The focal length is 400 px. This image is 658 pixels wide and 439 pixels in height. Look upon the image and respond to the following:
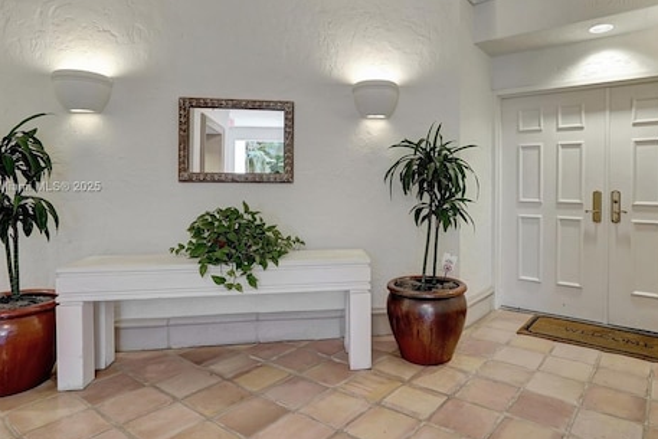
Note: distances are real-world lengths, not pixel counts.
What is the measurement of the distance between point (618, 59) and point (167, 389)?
12.2ft

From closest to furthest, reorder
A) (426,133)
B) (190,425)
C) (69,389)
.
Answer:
(190,425) < (69,389) < (426,133)

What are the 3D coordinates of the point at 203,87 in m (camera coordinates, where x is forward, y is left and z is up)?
(2.90, 0.86, 0.94)

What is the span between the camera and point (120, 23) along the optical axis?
112 inches

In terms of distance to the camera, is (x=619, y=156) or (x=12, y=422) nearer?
(x=12, y=422)

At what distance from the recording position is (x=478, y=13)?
3022 millimetres

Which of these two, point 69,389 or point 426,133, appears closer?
point 69,389

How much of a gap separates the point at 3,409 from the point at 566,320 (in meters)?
3.69

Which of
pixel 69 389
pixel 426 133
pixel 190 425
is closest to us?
pixel 190 425

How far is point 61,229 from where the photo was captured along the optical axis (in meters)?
2.94

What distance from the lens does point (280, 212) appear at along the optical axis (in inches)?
118

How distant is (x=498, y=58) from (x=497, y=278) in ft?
6.39

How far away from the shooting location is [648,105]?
2.69 meters

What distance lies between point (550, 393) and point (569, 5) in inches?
101

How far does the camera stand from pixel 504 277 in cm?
352

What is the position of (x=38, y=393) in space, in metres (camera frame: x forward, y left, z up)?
(2.49, 1.55, -0.93)

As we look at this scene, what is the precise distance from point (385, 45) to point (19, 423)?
3.04m

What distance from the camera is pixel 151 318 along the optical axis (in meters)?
3.00

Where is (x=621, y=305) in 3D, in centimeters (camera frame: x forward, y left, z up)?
(296, -228, -67)

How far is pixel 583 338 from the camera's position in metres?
2.84

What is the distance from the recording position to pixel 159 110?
114 inches

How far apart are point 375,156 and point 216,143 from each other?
1132 millimetres

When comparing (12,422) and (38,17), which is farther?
(38,17)
